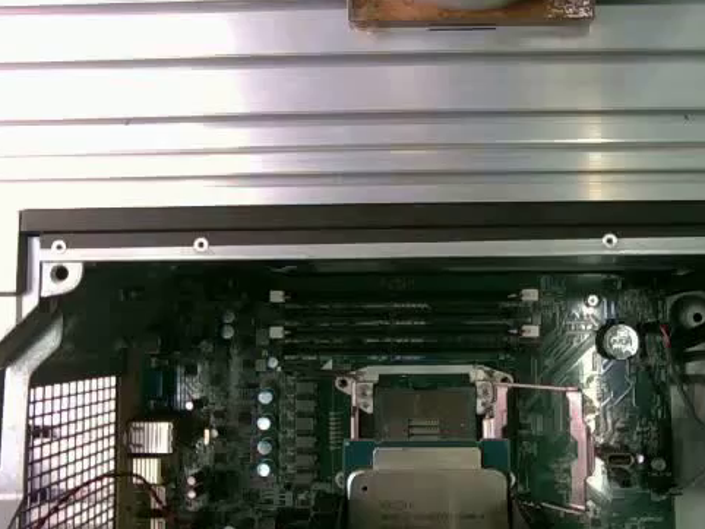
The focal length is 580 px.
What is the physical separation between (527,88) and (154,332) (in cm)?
27.2

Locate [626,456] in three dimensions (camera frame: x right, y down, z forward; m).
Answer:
(0.154, 0.108, 0.311)

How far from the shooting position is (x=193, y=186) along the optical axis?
15.05 inches

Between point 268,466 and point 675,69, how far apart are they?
0.352m

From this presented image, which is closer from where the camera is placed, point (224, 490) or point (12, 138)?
point (224, 490)

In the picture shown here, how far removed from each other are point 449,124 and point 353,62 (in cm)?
7.6

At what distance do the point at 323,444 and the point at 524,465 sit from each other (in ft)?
0.382

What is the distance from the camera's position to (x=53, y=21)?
1.325ft

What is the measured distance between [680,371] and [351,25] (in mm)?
302

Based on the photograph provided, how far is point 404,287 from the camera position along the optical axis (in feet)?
1.116

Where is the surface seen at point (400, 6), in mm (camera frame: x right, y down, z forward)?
(31, -166, 375)

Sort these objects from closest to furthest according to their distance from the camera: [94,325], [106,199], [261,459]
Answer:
1. [94,325]
2. [261,459]
3. [106,199]

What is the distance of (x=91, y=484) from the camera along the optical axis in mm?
286

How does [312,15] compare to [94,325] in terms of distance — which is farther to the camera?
[312,15]

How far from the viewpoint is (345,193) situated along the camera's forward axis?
37.1 centimetres

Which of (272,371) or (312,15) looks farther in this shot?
(312,15)

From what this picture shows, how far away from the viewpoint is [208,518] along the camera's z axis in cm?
33.3

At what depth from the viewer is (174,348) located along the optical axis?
0.349m

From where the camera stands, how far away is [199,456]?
0.340 metres

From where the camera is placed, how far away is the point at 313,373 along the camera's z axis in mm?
340

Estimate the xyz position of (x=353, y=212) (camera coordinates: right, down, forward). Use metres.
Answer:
(0.000, -0.017, 0.197)

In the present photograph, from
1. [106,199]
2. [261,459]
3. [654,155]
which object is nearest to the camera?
[261,459]

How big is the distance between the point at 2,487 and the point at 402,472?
0.156 meters
